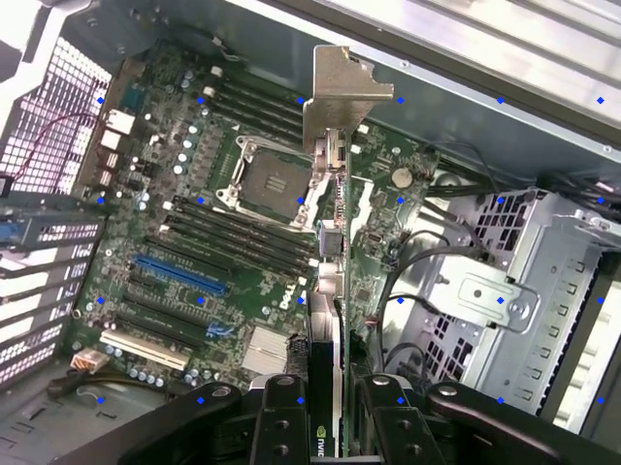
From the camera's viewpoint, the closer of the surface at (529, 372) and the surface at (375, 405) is the surface at (375, 405).
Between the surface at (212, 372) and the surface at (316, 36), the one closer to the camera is the surface at (316, 36).
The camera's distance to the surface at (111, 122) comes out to 34.0 centimetres.
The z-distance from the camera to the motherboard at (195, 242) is 35.4 centimetres.
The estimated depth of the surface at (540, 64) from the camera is 40.2 centimetres.
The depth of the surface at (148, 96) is 36.8 centimetres.
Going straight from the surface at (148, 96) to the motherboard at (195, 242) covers 15.1 centimetres.
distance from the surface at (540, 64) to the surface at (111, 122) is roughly 43.5 centimetres
